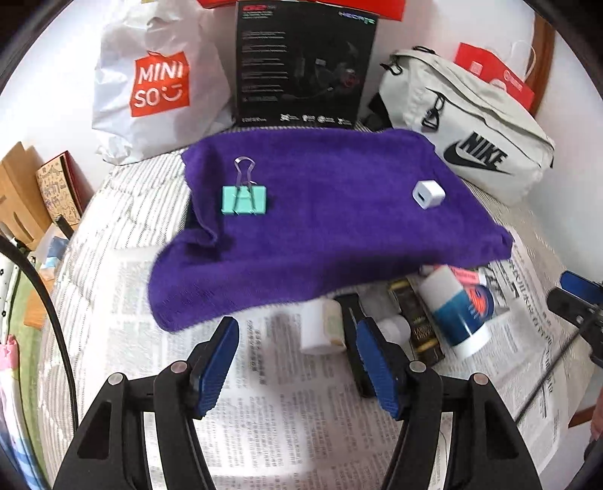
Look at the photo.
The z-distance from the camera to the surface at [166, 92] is 0.196 m.
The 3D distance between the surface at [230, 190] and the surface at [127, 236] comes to 0.128 m.
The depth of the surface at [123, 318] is 0.149 m.
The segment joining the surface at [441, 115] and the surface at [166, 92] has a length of 0.395 m.
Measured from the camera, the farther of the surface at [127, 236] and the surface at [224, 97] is the surface at [224, 97].
